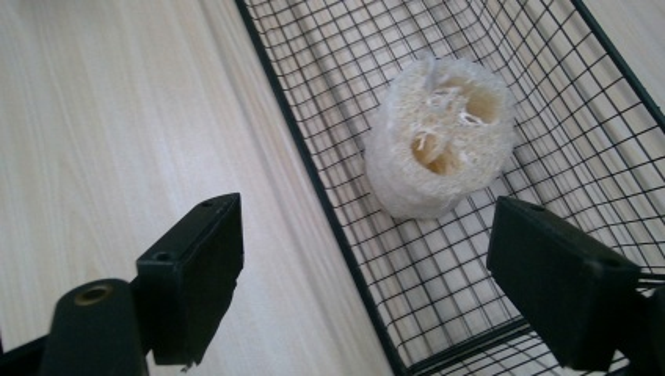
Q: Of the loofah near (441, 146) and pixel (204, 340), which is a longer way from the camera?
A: the loofah near (441, 146)
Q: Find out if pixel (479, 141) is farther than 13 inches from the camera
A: no
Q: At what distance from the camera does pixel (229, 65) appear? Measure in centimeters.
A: 25.5 centimeters
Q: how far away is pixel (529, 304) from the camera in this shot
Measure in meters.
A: 0.079 meters
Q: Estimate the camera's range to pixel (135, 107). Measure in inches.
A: 10.1 inches
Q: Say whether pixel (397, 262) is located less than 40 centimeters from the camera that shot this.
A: yes
